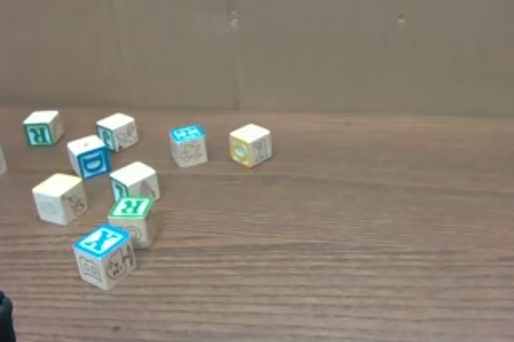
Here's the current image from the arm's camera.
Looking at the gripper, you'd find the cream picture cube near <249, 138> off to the left in this shot.
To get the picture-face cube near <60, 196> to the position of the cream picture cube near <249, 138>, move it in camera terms 15.2 cm right, 4.7 cm up and 8.1 cm forward.
